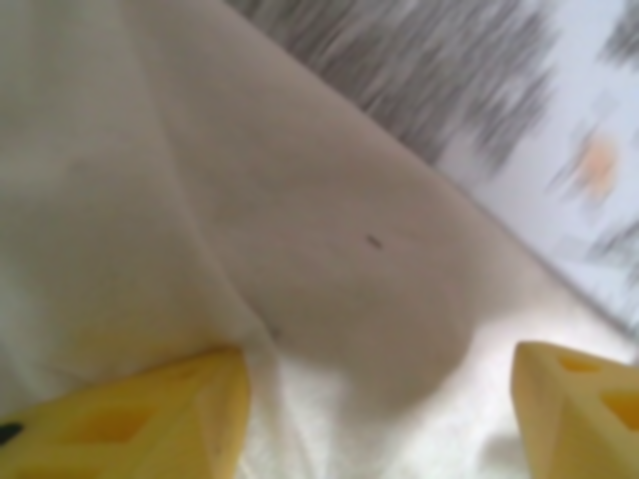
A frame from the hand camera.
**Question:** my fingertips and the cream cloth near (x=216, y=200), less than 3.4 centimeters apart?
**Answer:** Nope

